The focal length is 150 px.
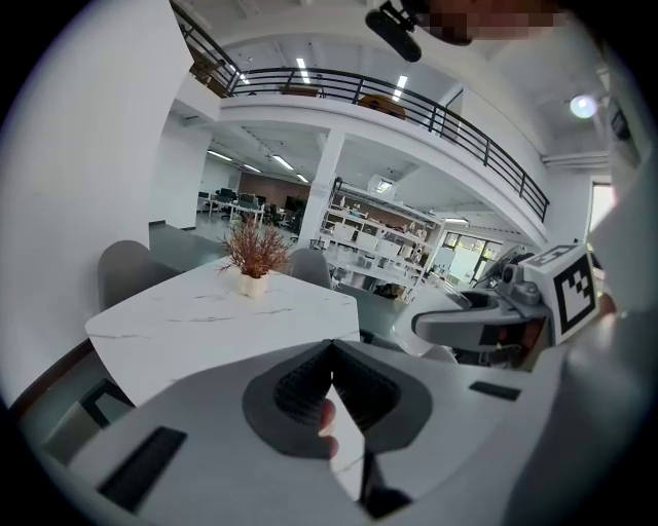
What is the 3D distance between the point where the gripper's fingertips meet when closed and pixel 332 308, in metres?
0.495

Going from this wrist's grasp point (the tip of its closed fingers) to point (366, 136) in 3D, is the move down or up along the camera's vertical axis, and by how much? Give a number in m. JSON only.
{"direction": "up", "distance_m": 1.905}

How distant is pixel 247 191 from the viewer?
503.7 centimetres

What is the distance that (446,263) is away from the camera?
4369 millimetres

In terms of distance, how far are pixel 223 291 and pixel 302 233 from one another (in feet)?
6.602

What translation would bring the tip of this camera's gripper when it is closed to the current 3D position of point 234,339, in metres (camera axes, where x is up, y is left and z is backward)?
(-0.134, 0.237, -0.211)

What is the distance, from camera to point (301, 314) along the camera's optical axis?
1.632ft

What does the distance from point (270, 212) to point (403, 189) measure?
426.1cm

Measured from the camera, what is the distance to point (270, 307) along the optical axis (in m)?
0.479

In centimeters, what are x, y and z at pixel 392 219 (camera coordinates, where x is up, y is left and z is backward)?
(138.2, -199.4, -459.0)

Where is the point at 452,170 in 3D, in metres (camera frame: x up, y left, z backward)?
(1.446, -1.919, -1.804)

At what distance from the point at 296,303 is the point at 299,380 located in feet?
1.659

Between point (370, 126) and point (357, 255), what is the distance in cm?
217.2

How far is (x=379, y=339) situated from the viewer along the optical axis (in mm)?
726

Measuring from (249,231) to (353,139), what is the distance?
98.33 inches

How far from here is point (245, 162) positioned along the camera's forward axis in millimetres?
4397

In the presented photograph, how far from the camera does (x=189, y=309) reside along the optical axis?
0.337m

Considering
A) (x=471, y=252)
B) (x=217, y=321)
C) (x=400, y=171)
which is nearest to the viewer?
(x=217, y=321)

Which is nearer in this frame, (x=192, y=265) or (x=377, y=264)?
(x=192, y=265)

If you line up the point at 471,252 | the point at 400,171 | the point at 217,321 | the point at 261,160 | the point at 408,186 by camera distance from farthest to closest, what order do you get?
the point at 261,160 > the point at 471,252 > the point at 408,186 > the point at 400,171 > the point at 217,321

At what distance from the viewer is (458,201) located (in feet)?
10.017

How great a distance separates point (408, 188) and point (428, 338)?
14.391ft

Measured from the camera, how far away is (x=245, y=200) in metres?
4.848

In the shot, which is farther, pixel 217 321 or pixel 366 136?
pixel 366 136

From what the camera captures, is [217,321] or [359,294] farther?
[359,294]

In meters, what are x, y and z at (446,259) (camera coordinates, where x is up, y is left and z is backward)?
(0.117, -3.864, -4.375)

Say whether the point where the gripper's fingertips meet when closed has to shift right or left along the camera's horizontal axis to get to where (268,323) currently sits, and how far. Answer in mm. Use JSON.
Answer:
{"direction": "left", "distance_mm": 182}
